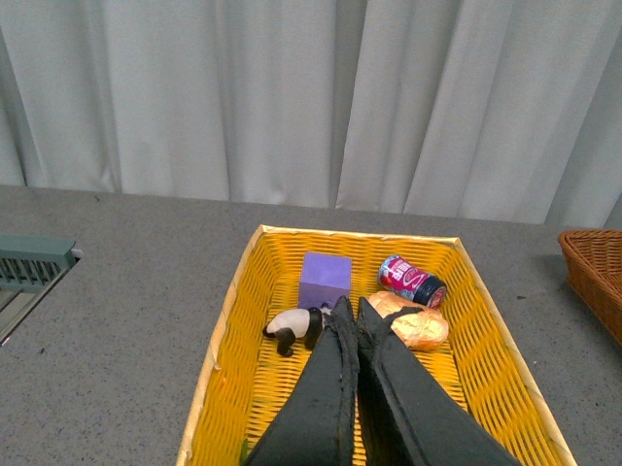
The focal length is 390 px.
[INFO] nearer item, the point at x=449, y=305 vs the yellow tray at x=224, y=341: The yellow tray at x=224, y=341.
[INFO] the point at x=337, y=341 z distance from camera: 3 in.
[INFO] Distance (the yellow tray at x=224, y=341, the point at x=337, y=341): 12 in.
[INFO] the point at x=209, y=437 depth (from camera): 12 in.
[INFO] depth of the point at x=319, y=52: 23 in.
[INFO] depth reading for the point at x=86, y=98: 26 in.
[INFO] proximity winner the point at x=488, y=408 vs the point at x=456, y=425: The point at x=456, y=425.
